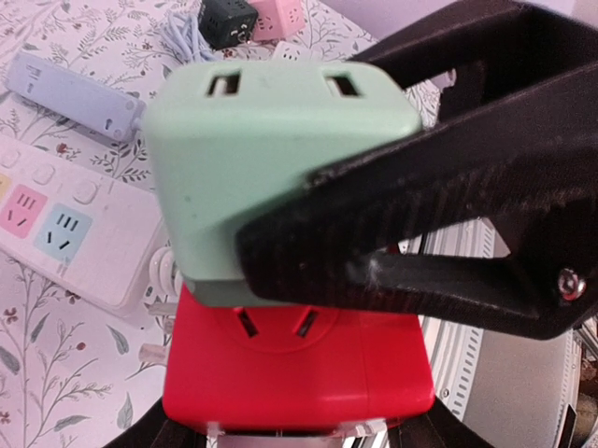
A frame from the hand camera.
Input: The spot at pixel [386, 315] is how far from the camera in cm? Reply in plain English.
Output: The depth is 7.1 centimetres.
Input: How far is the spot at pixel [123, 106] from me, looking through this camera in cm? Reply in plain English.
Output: 24.5 centimetres, roughly.
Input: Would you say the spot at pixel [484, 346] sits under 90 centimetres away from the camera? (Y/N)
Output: Y
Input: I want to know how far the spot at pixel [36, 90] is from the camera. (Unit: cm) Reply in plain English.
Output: About 22.4 centimetres from the camera.
